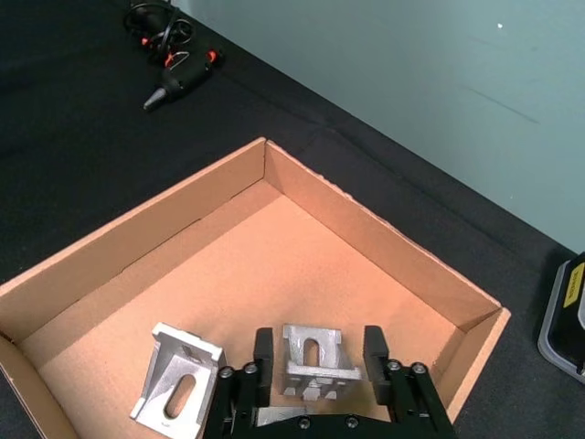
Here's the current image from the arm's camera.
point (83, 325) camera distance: 20.8cm
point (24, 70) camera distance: 35.7cm
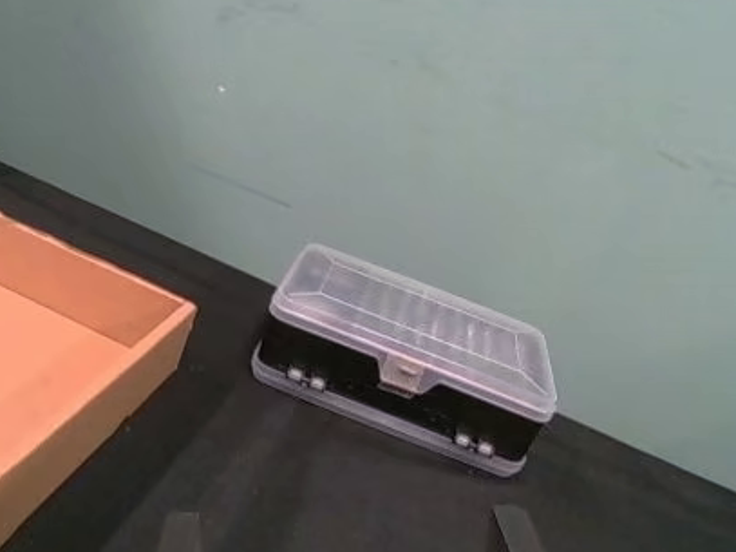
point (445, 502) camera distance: 35.2cm
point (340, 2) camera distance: 66.8cm
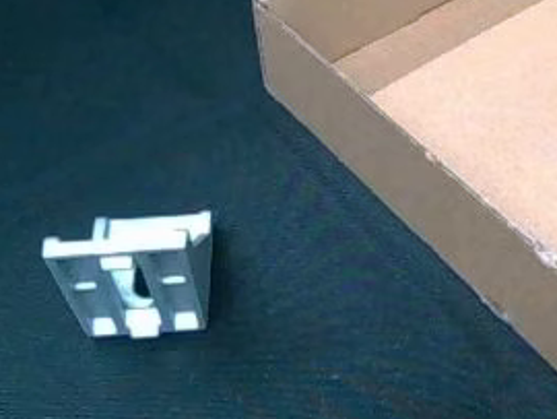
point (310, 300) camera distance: 23.4cm
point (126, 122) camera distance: 28.5cm
